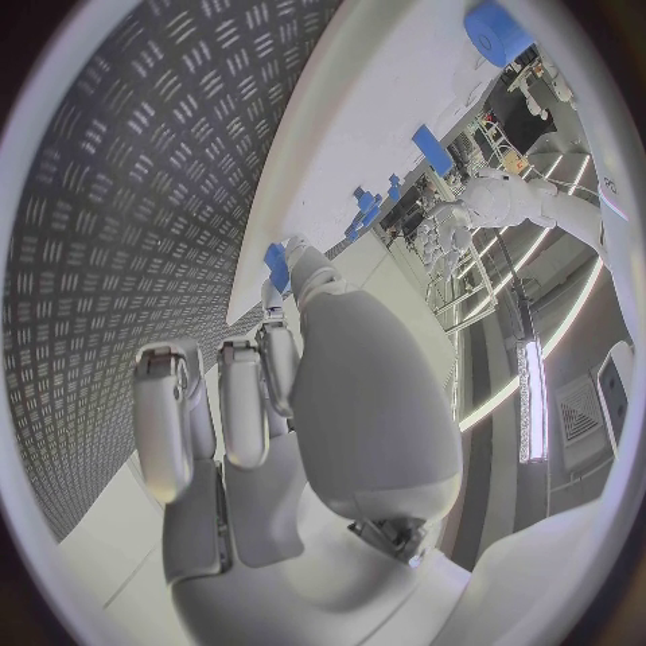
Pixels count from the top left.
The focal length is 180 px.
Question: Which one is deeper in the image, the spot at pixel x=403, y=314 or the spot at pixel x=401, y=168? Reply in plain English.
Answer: the spot at pixel x=403, y=314

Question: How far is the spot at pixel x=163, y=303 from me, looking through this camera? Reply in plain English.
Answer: The depth is 3.0 inches.

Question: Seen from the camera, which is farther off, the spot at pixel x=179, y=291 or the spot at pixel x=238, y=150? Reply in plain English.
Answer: It would be the spot at pixel x=179, y=291.

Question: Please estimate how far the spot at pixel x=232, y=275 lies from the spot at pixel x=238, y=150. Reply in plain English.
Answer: approx 3.2 inches

